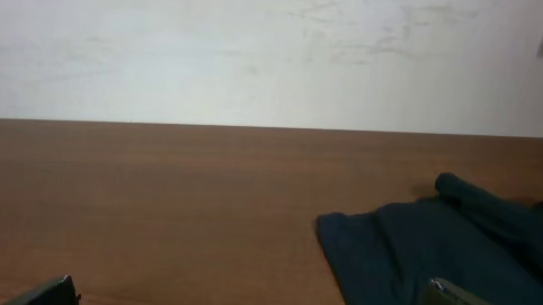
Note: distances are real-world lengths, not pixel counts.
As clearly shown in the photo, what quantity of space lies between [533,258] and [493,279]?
1.61 inches

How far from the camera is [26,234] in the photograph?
378mm

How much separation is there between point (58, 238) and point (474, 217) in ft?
1.457

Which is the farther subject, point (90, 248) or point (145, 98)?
point (145, 98)

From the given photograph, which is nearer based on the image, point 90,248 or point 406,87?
point 90,248

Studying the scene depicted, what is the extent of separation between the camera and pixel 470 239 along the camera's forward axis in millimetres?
370

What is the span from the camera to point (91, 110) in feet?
2.141

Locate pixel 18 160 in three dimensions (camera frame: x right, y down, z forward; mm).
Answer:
(-387, 12, 532)

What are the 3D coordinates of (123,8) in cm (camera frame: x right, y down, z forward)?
(-23.5, -22.9, 56.8)

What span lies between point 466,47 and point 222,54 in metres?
0.369

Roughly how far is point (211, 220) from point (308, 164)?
6.98 inches

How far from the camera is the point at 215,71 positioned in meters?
0.606

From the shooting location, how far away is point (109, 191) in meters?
0.456

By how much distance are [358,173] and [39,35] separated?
22.30 inches

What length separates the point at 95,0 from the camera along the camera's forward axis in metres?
0.565

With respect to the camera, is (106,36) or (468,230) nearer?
(468,230)

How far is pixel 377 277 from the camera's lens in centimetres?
33.3

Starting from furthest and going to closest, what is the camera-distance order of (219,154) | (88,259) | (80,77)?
(80,77) → (219,154) → (88,259)

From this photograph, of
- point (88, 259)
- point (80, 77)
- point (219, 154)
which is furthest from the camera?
point (80, 77)

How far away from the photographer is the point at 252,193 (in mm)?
462

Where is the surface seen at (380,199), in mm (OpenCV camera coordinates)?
(131, 58, 450)

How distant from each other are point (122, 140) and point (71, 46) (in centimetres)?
18.4

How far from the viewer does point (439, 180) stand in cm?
43.6
